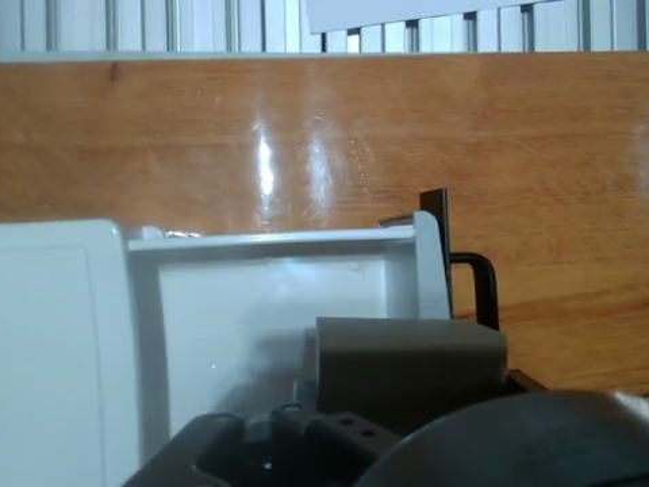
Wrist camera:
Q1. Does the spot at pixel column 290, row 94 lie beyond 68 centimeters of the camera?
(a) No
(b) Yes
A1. a

